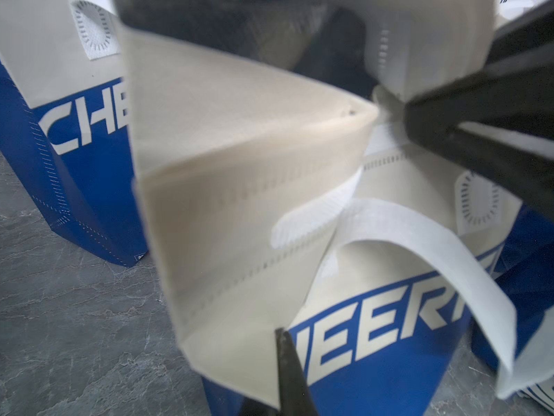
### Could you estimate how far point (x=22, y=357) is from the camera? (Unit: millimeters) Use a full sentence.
The z-distance from the camera to point (x=22, y=357) is 207mm.

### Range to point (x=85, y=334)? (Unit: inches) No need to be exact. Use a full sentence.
The camera is separated from point (x=85, y=334) by 9in.

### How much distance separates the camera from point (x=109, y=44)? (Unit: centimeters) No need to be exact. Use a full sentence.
The estimated depth of point (x=109, y=44) from the camera is 16cm.

